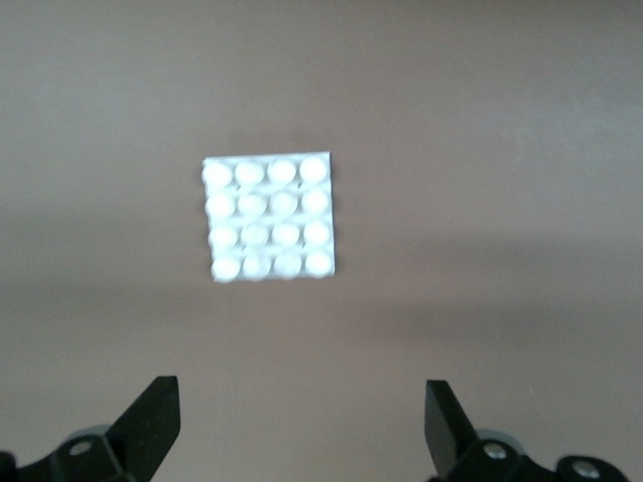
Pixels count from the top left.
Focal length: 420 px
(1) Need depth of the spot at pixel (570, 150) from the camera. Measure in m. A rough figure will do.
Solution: 0.42
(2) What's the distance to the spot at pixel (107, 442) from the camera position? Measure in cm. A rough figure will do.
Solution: 12
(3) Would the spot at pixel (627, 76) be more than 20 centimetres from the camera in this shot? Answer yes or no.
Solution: yes
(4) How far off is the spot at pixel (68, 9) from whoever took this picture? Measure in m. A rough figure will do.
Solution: 0.41
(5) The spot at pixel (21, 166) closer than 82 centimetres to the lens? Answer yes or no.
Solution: yes
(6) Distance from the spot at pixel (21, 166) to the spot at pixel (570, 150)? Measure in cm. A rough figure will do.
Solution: 57
